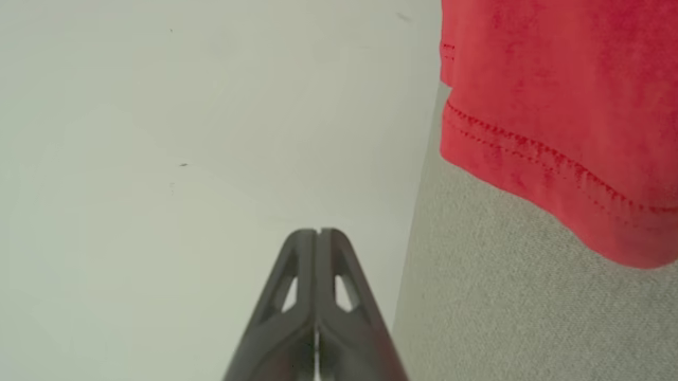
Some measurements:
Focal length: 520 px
Depth to the garment at 644,20, please.
a. 18 centimetres b. 30 centimetres c. 50 centimetres d. 11 centimetres
-> d
How far into the scene is pixel 570,238, counting from the camera?
a. 35 centimetres b. 21 centimetres
-> b
Pixel 668,352 from the garment at 644,20, distance?
a. 11 centimetres b. 5 centimetres
-> a
In this image, is pixel 668,352 over 7 centimetres away from the camera?
a. No b. Yes
-> b
What's the depth of pixel 398,30 in this frame?
a. 55 centimetres b. 193 centimetres c. 360 centimetres d. 103 centimetres
-> a
